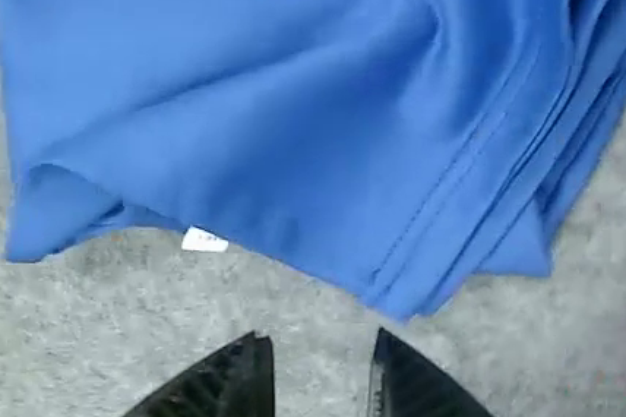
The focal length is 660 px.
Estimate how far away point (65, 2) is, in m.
0.18
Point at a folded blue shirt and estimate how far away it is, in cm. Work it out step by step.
Location: (294, 116)
Edges: (6, 122), (617, 122)
Size in pixels = 617 - 6 = 611 px
True size: about 18.0 cm
Distance from the camera = focal length * true size / size in pixels = 660 * 18.0 / 611 = 19.4 cm
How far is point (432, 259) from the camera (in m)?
0.20
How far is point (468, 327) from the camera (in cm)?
23.0
